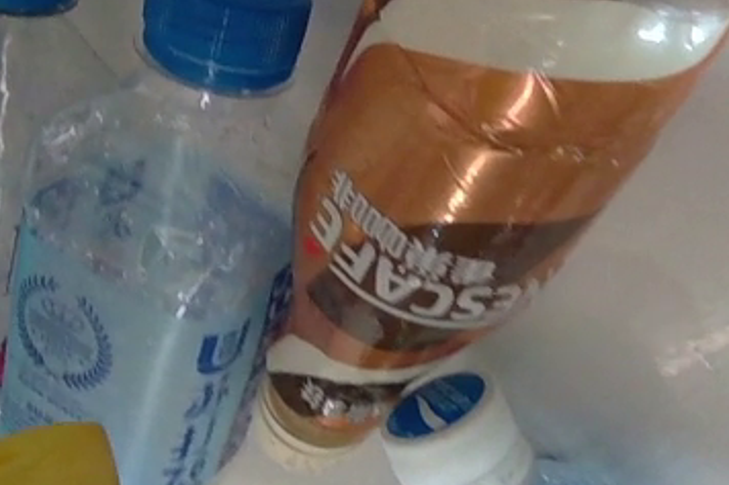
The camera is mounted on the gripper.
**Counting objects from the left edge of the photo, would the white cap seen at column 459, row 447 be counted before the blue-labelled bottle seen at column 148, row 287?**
no

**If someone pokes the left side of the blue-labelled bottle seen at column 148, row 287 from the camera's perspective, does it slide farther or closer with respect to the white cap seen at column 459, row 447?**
closer

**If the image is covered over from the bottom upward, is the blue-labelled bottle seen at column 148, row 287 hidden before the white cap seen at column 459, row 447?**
no

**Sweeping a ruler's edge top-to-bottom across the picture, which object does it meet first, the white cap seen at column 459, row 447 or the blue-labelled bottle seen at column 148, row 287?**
the blue-labelled bottle

